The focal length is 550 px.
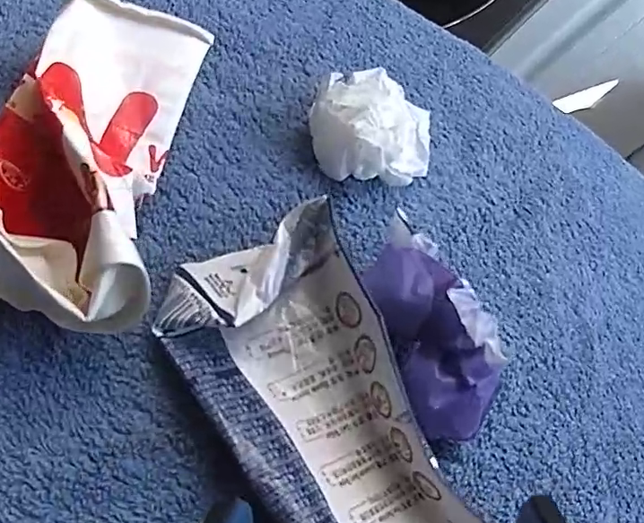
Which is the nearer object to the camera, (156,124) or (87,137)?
(87,137)

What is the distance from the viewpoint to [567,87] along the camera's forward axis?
2.992ft

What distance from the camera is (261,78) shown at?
0.243 meters

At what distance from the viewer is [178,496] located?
13.3cm

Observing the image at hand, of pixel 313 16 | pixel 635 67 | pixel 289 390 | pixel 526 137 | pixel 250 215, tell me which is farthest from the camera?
pixel 635 67

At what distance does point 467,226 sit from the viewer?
0.843 ft

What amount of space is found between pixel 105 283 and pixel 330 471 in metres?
0.077

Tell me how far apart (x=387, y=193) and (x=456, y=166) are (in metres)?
0.059

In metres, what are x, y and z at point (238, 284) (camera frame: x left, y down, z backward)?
(0.025, 0.006, -0.161)

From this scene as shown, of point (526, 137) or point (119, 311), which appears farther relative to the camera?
point (526, 137)

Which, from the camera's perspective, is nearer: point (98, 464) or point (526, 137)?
point (98, 464)

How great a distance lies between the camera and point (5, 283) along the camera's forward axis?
0.121 metres

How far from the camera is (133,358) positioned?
15.0 centimetres

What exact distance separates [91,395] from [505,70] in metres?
0.374

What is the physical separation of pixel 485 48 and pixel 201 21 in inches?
29.85

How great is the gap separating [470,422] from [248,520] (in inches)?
3.58

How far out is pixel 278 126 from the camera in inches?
9.23

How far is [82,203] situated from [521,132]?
289mm

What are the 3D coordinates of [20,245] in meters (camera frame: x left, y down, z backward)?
(0.074, -0.007, -0.122)

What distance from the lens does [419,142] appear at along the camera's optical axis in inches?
9.85

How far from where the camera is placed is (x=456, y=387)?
17.1 cm

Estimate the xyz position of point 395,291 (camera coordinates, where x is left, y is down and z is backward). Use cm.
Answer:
(-2.4, 1.0, -17.9)

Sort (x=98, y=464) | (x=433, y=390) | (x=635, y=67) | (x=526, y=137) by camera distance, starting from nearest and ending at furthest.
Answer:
(x=98, y=464) < (x=433, y=390) < (x=526, y=137) < (x=635, y=67)
